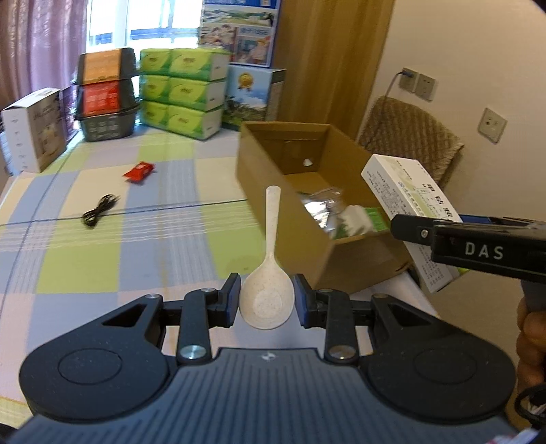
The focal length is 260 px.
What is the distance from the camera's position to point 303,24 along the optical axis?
2.196 feet

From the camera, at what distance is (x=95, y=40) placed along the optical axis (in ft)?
3.443

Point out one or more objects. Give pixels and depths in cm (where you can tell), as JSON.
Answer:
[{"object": "green packet", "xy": [374, 219], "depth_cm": 40.7}, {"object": "red packet", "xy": [138, 172], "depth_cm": 47.3}, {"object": "black cable", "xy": [97, 212]}, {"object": "checked tablecloth", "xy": [102, 260], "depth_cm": 32.4}, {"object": "open cardboard box", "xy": [273, 178], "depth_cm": 35.1}, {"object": "beige spoon", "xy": [268, 270], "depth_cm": 15.8}]

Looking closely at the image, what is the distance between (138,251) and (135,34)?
166.1 cm

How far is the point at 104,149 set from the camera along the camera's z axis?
1.834ft

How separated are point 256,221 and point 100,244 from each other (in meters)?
0.272

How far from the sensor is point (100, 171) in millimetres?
487

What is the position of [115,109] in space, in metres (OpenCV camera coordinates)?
(-0.405, -0.286, 0.545)

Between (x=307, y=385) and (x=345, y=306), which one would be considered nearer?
(x=307, y=385)

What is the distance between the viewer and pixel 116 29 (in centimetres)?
107.0

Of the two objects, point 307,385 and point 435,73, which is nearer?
point 307,385

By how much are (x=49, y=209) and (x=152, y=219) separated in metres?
0.239

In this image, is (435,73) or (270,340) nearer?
(270,340)

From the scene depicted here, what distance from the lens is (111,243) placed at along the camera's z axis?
35.1 centimetres

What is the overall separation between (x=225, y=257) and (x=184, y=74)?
1.590 ft

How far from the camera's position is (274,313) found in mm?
142

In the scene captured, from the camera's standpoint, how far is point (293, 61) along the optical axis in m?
0.759

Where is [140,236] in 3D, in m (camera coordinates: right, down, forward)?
(-0.207, 0.031, 0.375)
